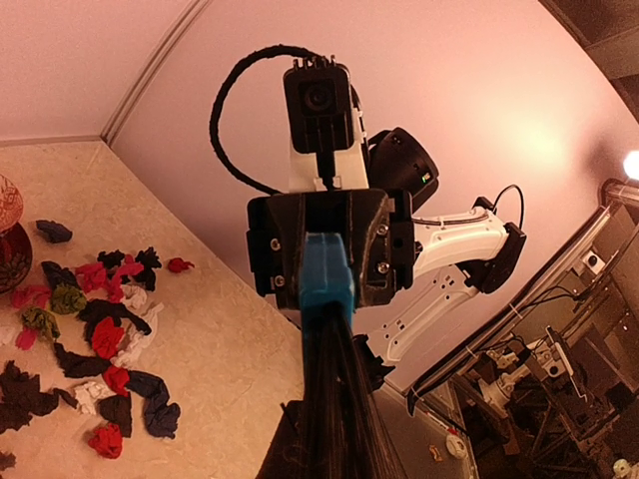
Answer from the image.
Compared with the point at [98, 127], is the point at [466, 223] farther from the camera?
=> no
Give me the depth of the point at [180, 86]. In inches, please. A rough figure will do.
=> 29 inches
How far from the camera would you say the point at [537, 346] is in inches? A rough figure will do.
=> 29 inches
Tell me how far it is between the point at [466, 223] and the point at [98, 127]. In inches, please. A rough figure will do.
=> 33 inches
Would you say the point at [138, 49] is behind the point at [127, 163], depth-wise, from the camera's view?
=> no
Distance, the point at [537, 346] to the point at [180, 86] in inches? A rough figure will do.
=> 42 inches
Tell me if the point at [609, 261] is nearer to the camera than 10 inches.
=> no
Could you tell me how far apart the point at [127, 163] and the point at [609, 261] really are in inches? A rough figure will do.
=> 48 inches
